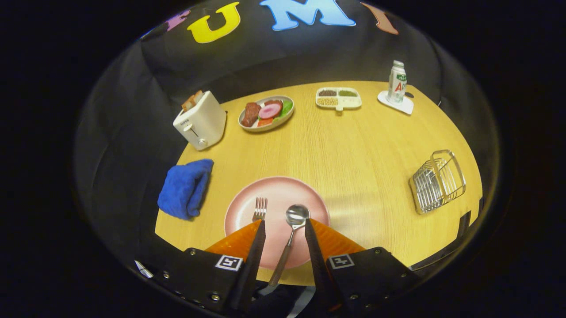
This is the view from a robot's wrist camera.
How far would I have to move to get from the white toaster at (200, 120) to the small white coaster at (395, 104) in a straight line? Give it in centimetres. 64.9
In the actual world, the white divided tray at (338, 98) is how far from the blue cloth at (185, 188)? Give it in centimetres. 56.0
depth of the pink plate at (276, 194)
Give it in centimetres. 28.1
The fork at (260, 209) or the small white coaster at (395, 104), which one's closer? fork
